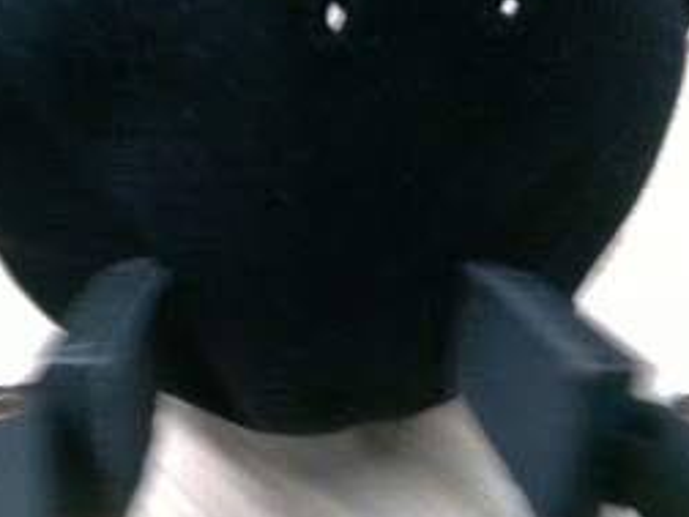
Which is further into the scene, the point at (x=643, y=288) or the point at (x=12, y=192)?
Answer: point at (x=643, y=288)
How long would a straight line from the point at (x=263, y=491) to the point at (x=12, y=192) be (cm)? Number only.
Answer: 10.3
How much distance lies between the point at (x=255, y=64) and the point at (x=643, y=288), point to point (cm)? Number only.
Answer: 19.2
Could you estimate how far the point at (x=537, y=348) is from the camera (cm)? Number only.
Answer: 7.7
Distance of the point at (x=255, y=64) from the lens (cm)? Number only.
Answer: 8.7
the point at (x=340, y=140) further than 4 centimeters from cam
Answer yes or no.
Answer: Yes
